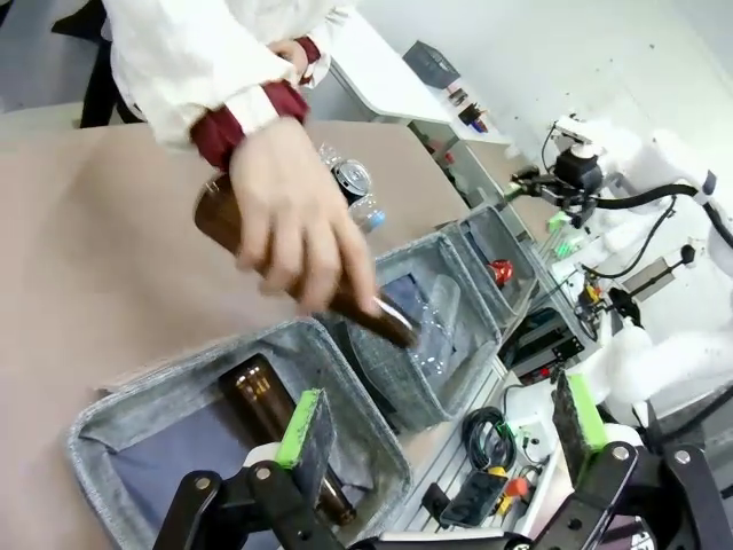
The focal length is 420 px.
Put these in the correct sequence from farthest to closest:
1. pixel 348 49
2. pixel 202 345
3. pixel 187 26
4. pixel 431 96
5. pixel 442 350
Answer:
pixel 431 96
pixel 348 49
pixel 442 350
pixel 202 345
pixel 187 26

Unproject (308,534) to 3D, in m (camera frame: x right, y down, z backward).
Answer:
(-0.012, 0.052, -0.074)

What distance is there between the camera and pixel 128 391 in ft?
0.85

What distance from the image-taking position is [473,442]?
829mm

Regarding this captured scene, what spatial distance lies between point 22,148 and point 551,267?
192.4cm

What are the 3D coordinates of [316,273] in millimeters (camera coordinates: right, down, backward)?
(-35, -6, -291)

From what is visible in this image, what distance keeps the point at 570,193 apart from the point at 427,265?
0.27 metres

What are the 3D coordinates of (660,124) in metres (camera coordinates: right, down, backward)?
(1.928, -1.028, -2.101)

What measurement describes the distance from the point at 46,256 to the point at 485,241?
0.88 m

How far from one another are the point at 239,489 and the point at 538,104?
2995mm

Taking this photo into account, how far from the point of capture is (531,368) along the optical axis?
2.10 metres

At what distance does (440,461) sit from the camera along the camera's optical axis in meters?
0.76

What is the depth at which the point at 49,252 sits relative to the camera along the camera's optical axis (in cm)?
32.4

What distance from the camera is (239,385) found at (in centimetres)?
36.6

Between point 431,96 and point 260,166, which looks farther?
point 431,96

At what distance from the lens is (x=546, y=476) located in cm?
87.9

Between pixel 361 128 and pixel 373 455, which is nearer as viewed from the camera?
pixel 373 455

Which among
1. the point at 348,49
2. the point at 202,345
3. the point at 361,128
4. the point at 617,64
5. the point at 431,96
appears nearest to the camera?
the point at 202,345

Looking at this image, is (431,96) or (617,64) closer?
(431,96)

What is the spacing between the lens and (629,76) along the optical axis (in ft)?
6.95

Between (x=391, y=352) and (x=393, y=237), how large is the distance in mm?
352

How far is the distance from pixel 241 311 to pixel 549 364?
6.458 feet

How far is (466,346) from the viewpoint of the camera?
0.70m
